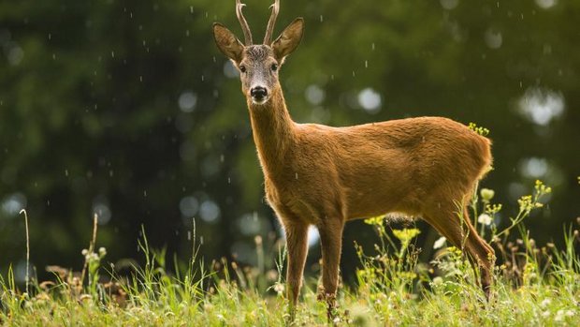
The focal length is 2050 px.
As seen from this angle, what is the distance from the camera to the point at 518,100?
2889 cm

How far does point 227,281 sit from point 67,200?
21284 millimetres

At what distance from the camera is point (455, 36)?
29.3 metres

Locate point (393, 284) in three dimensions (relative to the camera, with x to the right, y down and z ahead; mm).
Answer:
(558, 652, 11094)

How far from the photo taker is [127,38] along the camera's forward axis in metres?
32.4

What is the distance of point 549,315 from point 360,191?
315cm

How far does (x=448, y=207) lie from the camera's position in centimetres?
1225

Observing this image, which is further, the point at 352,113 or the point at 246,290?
the point at 352,113

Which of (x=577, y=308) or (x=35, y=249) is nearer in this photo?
(x=577, y=308)

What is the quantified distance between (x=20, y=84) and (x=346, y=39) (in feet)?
16.2

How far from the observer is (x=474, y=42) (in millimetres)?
29172

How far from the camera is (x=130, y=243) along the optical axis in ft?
105

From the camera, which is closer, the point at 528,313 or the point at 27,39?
the point at 528,313

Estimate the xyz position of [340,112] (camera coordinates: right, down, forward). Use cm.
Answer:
(70, -70, 2841)

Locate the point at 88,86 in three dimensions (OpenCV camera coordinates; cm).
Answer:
(-308, -117, 3141)

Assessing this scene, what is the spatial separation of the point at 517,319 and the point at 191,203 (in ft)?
76.8

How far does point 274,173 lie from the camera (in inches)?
459

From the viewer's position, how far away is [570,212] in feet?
92.0

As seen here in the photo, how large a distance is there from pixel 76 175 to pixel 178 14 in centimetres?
293

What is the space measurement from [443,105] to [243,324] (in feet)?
60.6

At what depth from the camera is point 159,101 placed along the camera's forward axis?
31859mm
